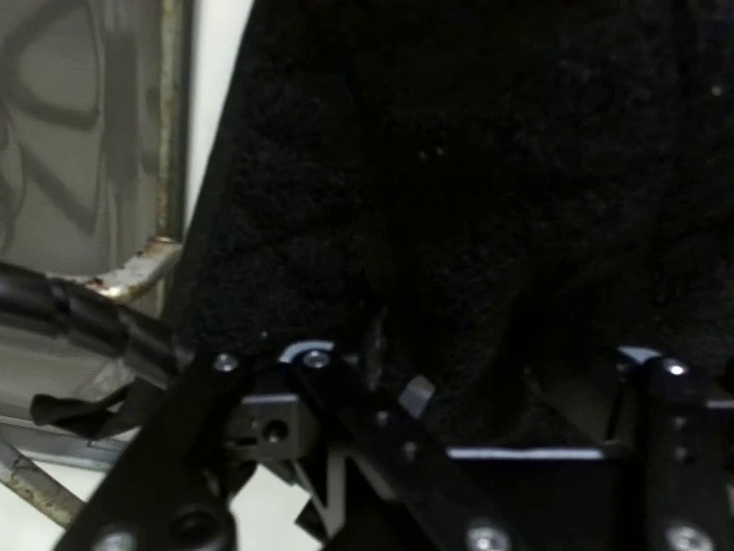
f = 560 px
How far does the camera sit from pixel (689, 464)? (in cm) 8.8 cm
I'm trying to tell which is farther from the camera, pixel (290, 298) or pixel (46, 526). pixel (46, 526)
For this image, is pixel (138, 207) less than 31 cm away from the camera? yes
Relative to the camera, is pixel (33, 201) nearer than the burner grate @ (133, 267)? no
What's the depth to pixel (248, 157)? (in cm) 14.1 cm
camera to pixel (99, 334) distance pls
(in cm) 12.5 cm
